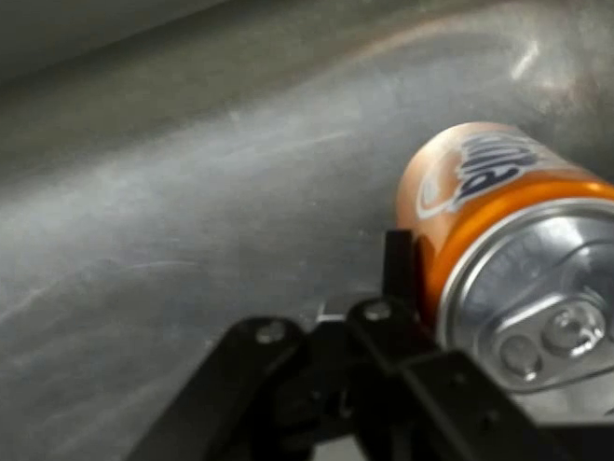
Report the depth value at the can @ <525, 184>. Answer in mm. 140 millimeters
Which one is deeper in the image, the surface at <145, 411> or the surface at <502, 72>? the surface at <145, 411>
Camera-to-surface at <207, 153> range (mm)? 262 millimeters
